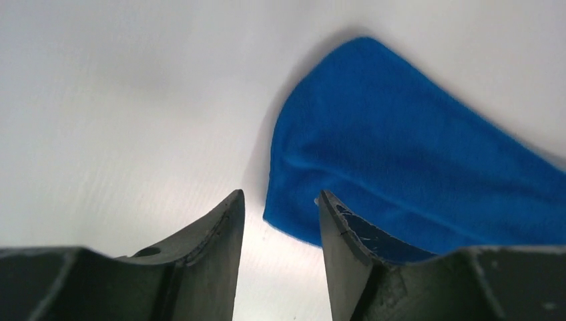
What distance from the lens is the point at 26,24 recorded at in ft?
0.600

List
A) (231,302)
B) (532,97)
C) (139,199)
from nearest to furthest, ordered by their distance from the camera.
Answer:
(231,302)
(139,199)
(532,97)

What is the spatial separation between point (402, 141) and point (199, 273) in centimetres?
20.6

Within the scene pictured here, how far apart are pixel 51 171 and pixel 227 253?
183 mm

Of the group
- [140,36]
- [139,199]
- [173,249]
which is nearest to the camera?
[173,249]

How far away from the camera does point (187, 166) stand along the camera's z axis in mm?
217

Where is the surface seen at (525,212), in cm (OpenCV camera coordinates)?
(22.1, 4.7, 26.0)

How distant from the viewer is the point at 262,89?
21.3 centimetres

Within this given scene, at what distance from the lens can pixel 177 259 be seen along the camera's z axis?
6.3 centimetres

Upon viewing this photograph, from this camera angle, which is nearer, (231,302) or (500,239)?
(231,302)

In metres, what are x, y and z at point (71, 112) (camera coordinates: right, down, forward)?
(-0.148, -0.034, 0.198)

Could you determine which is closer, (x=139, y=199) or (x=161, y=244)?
(x=161, y=244)

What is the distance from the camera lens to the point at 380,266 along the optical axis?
53 millimetres

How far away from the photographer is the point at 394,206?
9.58 inches

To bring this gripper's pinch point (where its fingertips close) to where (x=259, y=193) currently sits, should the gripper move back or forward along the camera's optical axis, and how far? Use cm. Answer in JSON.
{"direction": "forward", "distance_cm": 8.0}

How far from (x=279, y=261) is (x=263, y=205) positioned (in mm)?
53

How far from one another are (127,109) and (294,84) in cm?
12.1

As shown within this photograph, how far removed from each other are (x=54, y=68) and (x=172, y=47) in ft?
0.259

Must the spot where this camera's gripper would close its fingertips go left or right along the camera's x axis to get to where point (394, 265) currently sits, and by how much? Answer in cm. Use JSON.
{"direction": "right", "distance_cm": 2.0}

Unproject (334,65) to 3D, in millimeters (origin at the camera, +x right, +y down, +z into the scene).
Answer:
(37, -72, 214)

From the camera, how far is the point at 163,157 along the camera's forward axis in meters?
0.213

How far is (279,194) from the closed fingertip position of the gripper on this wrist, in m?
0.078

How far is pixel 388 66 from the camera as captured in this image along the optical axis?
219 millimetres

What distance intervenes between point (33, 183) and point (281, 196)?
7.12 inches

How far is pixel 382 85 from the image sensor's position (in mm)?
222

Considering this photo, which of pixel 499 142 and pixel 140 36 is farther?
pixel 499 142

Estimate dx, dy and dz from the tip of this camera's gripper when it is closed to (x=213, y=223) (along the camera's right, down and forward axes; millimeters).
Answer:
(-23, 3, -51)
